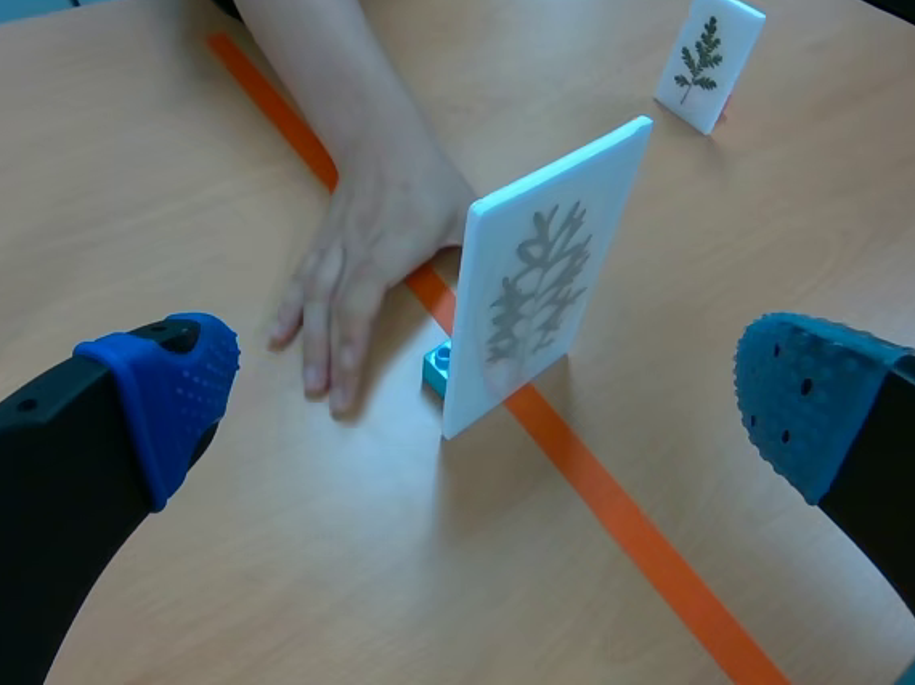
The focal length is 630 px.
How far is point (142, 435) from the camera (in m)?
0.086
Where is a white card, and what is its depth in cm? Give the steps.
Pixel: (718, 36)
Edge pixels: (675, 44), (739, 75)
Size in pixels = √((739 − 675)² + (75 − 44)²) = 71 px
Actual size ≈ 5.3 cm
Depth = focal length × actual size / size in pixels = 630 × 5.3 / 71 = 47.0 cm
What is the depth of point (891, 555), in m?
0.081
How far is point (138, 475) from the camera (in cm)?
8.8
